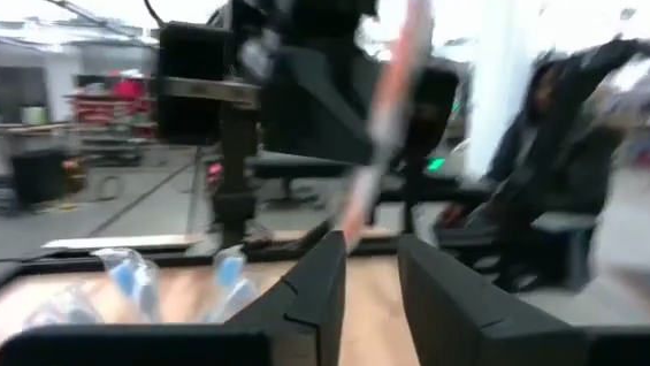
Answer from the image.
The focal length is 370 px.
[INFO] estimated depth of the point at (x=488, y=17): 3.182 meters
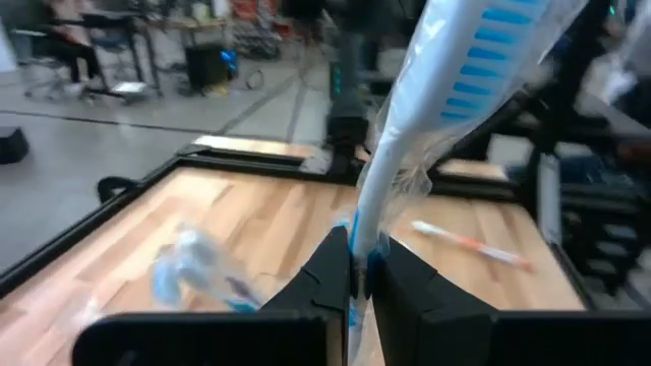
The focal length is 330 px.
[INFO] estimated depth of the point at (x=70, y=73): 4.098 meters
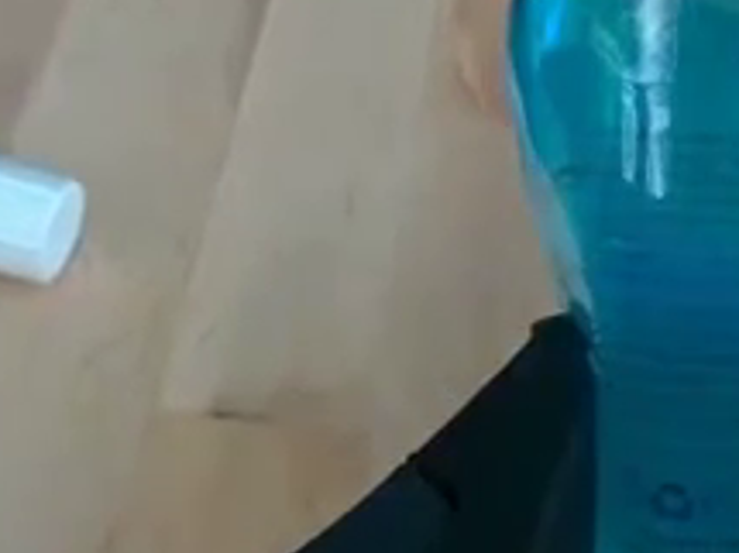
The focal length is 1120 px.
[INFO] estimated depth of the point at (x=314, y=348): 0.256 meters
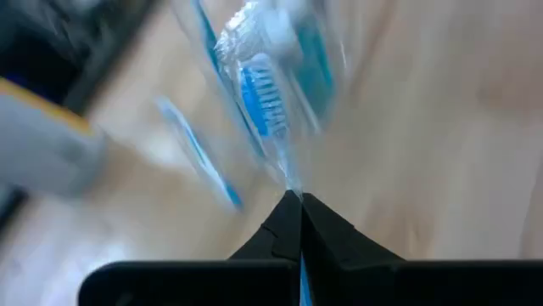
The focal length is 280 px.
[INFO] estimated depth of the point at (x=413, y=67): 0.241 meters
